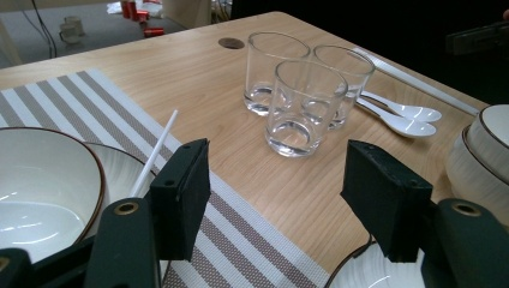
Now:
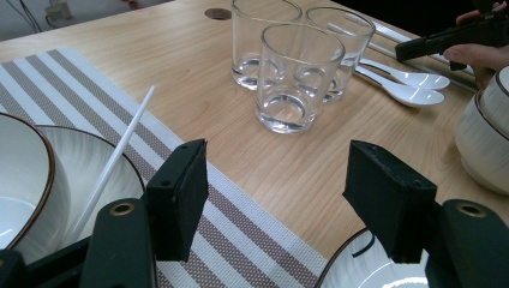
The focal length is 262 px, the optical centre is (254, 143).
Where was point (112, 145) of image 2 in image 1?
[141, 162]
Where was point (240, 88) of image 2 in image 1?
[251, 113]
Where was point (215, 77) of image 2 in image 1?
[228, 102]
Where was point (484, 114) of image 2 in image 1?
[470, 148]
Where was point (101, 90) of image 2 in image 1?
[125, 110]
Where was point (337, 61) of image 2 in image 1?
[341, 96]
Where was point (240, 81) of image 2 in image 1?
[250, 106]
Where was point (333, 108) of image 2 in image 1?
[335, 136]
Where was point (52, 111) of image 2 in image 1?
[82, 127]
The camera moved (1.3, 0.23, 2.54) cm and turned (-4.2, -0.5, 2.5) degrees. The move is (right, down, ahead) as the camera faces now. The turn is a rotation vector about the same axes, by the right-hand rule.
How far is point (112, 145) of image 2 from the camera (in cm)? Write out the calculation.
Same point in image 1: (141, 162)
Lens distortion: small
Corrected for the turn = (141, 162) rotated by (4.2, 0.5, -2.5) degrees = (145, 148)
Parallax in x = 145 - 112 = 33 px
Pixels from centre = 145 - 254 = -109 px
Depth = (focal length · move right - pixels from centre · move ahead) / parallax = (262 · 1.3 - (-109) · 2.54) / 33 = (340.6 - (-276.86)) / 33 = 617.46 / 33 = 18.7 cm
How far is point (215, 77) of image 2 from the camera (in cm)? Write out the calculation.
Same point in image 1: (228, 102)
Lens distortion: small
Corrected for the turn = (228, 102) rotated by (4.2, 0.5, -2.5) degrees = (228, 83)
Parallax in x = 228 - 215 = 13 px
Pixels from centre = 228 - 254 = -26 px
Depth = (focal length · move right - pixels from centre · move ahead) / parallax = (262 · 1.3 - (-26) · 2.54) / 13 = (340.6 - (-66.04)) / 13 = 406.64 / 13 = 31.3 cm
